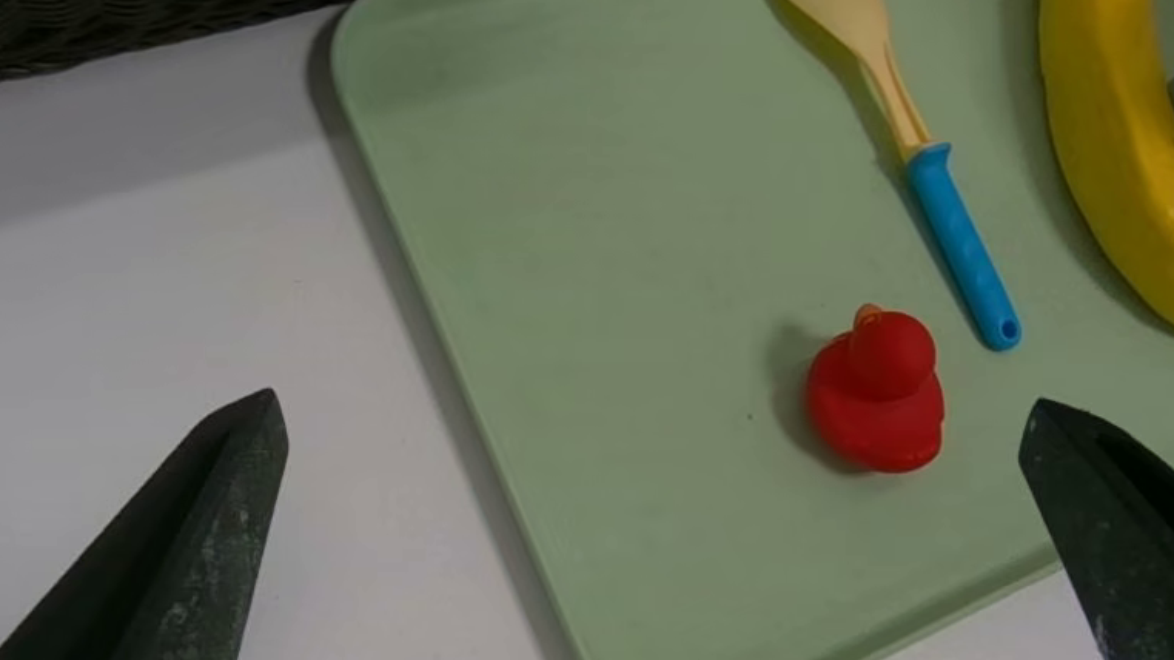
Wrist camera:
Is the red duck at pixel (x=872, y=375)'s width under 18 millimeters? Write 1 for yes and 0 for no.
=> 0
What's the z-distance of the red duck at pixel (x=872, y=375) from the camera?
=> roughly 30.7 centimeters
